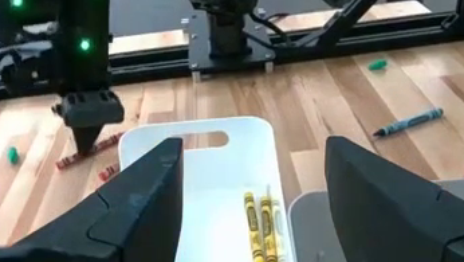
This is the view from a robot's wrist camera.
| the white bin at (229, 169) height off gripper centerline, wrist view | down 16.5 centimeters |
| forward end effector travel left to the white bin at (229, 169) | 26.9 centimeters |
